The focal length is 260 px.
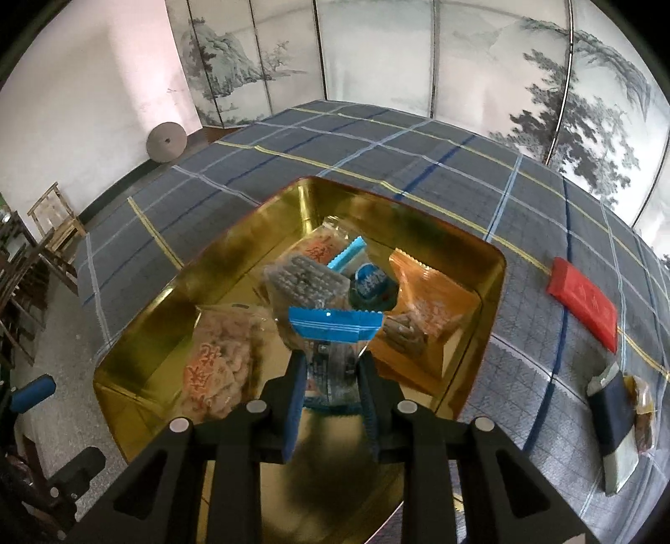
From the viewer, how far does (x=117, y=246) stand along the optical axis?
26.9 centimetres

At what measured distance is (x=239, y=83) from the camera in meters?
1.162

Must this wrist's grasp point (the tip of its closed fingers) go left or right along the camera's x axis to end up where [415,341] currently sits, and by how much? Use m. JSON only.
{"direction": "right", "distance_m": 0.046}

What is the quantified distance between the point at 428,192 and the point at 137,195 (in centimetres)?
48.4

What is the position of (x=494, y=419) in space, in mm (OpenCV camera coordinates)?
(105, 84, 125)

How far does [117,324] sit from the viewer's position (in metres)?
0.190

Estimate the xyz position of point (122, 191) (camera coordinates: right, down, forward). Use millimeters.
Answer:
(-2295, -1088, 2008)

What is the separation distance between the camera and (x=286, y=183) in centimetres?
29.6

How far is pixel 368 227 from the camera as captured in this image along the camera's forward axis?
0.208 metres

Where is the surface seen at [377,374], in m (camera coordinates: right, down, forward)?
(0.019, 0.035, 0.099)

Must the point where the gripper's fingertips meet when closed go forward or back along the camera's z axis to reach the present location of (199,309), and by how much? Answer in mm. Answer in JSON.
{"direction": "forward", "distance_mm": 43}

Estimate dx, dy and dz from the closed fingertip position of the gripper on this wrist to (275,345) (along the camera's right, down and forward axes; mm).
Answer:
(-38, 2, 42)

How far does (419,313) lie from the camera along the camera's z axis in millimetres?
137

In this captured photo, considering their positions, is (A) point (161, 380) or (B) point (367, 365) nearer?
(B) point (367, 365)

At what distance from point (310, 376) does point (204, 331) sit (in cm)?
8.1

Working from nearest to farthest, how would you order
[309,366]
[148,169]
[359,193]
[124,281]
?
[309,366] < [359,193] < [124,281] < [148,169]

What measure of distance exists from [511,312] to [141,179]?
3.193 metres

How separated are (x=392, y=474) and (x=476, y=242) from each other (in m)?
0.153

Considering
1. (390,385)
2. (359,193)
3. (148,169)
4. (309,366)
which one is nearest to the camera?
(390,385)

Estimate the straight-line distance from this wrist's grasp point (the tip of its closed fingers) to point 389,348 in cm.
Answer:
3.7

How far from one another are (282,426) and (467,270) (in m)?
0.163

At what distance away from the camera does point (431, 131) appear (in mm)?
396

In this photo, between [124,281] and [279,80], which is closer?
[124,281]

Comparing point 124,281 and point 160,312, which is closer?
point 160,312

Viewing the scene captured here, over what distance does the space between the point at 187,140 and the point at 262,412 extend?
3.236m

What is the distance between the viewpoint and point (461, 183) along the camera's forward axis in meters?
0.278

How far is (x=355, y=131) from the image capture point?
0.396 m
